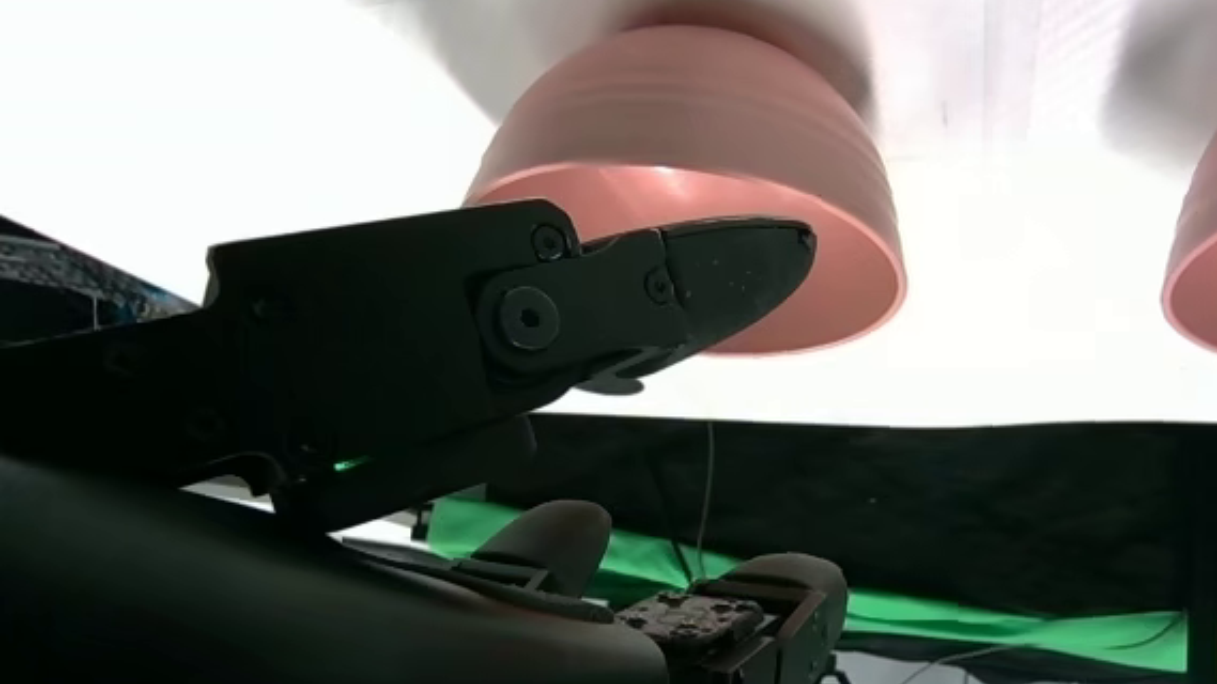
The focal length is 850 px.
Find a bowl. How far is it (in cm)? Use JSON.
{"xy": [672, 122], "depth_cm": 17.4}
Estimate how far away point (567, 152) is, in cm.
17.7
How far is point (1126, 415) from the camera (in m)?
0.473
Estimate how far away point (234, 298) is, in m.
0.072
